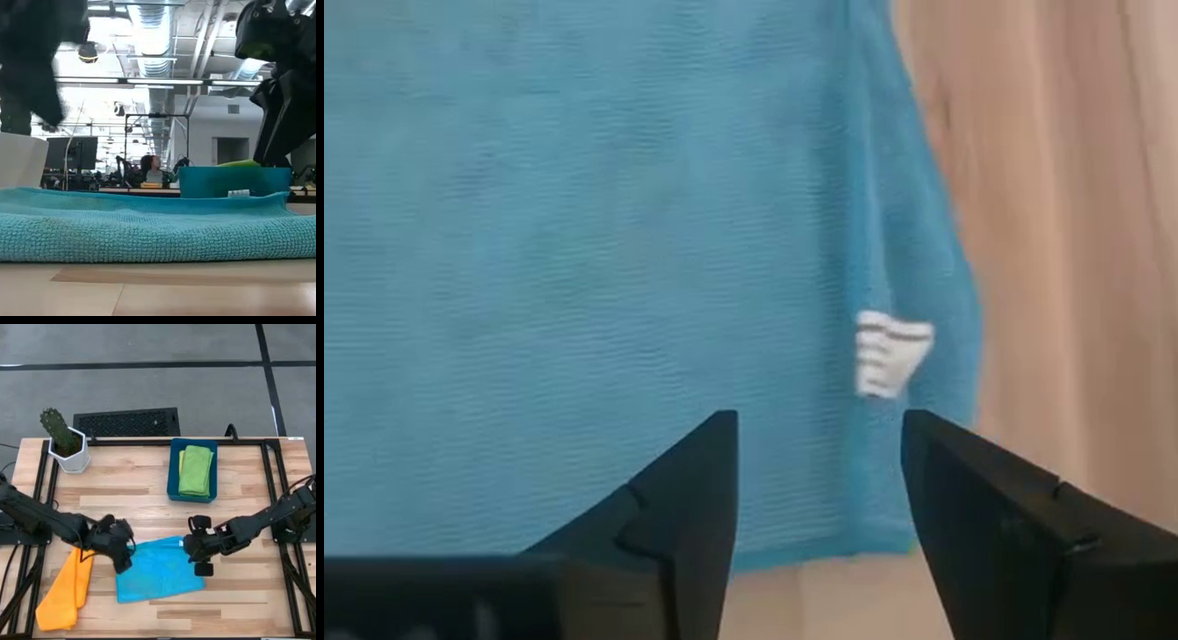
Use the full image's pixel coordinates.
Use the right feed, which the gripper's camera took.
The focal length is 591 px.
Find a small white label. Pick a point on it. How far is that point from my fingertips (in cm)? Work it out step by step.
Where the fingertips would meet: at (821, 429), depth: about 10.9 cm
Small white label: at (892, 354), depth: about 17.1 cm
Forward = object depth - fingertip depth = 17.1 - 10.9 = 6.2 cm
Right of the fingertips: about 2.7 cm
Down from the fingertips: about -1.1 cm
Distance = sqrt(forward^2 + right^2 + down^2) = sqrt(6.2^2 + 2.7^2 + (-1.1)^2) = 6.9 cm
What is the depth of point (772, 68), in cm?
18.5
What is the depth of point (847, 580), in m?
0.16
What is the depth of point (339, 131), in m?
0.17
